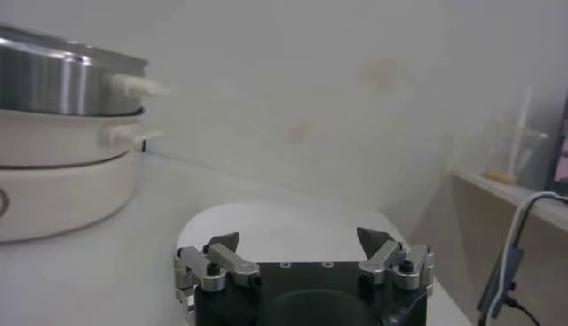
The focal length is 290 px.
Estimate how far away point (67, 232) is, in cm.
36.1
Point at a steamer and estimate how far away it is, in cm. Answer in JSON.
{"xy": [62, 142], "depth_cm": 31.1}
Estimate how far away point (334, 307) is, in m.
0.128
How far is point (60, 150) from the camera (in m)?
0.313
